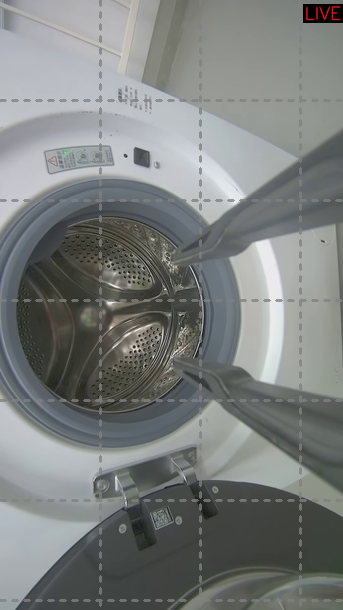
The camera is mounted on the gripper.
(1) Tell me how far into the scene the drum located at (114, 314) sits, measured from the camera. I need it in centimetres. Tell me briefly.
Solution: Estimated at 66.7 centimeters.
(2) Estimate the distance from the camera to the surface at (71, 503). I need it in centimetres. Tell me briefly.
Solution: Approximately 25.1 centimeters.
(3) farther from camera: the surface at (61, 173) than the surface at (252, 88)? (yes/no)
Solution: no
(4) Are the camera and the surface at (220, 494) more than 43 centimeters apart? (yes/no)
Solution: no
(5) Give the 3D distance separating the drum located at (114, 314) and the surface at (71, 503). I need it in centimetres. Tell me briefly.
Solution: Somewhere around 46.2 centimeters.
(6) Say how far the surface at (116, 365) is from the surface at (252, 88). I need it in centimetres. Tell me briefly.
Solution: Somewhere around 97.8 centimeters.
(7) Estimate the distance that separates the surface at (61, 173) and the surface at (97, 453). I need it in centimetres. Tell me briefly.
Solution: It comes to 32.6 centimeters.
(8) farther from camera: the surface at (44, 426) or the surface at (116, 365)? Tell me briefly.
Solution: The surface at (116, 365).
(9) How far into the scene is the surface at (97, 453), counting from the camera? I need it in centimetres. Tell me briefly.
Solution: Its depth is about 27.1 centimeters.
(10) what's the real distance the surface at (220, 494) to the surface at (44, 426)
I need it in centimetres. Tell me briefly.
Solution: Close to 21.4 centimeters.
